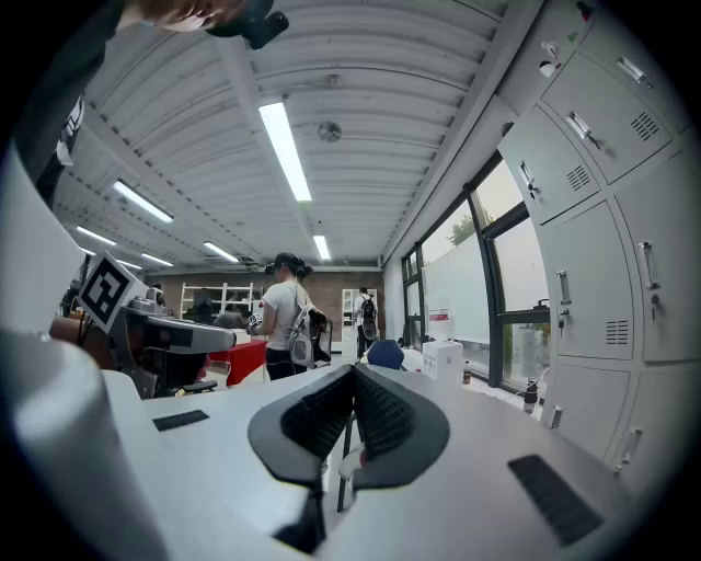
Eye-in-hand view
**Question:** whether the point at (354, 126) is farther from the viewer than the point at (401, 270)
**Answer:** no

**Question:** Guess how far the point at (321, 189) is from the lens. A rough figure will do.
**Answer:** around 7 ft

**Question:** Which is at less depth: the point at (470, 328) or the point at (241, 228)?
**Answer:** the point at (470, 328)

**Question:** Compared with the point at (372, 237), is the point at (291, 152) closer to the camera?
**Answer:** yes

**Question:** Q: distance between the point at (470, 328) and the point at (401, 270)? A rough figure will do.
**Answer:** around 8 ft

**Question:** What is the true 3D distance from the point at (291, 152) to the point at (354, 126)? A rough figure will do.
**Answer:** around 2 ft

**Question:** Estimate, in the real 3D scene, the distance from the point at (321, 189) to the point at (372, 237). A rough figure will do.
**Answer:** around 6 ft

